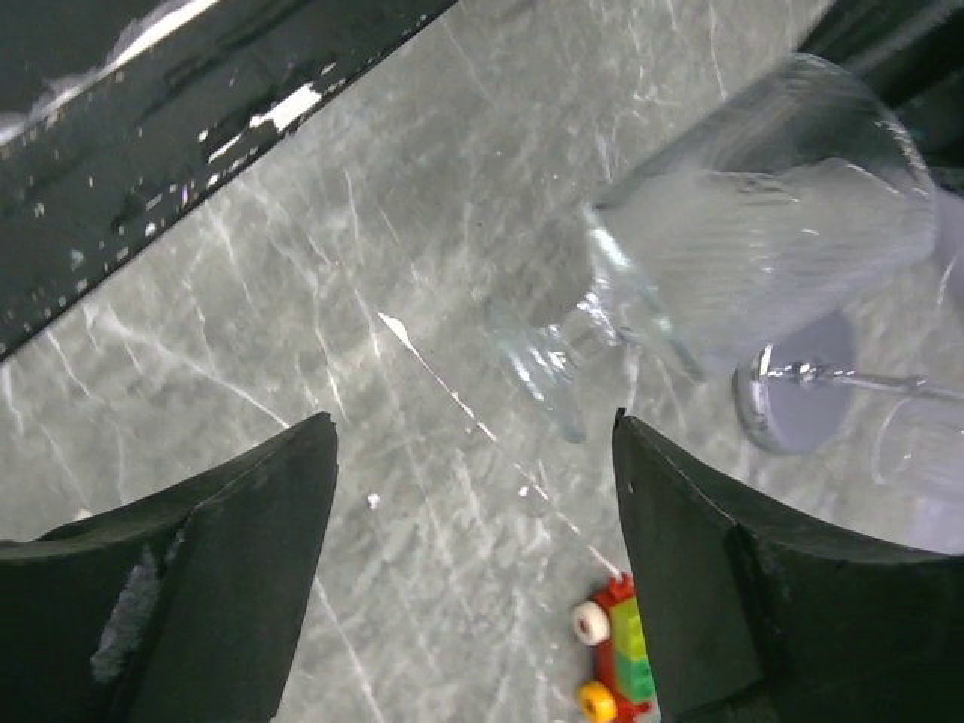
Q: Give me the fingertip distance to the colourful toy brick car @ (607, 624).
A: 32.1 cm
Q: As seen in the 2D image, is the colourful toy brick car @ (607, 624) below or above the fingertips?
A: below
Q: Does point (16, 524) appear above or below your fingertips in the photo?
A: below
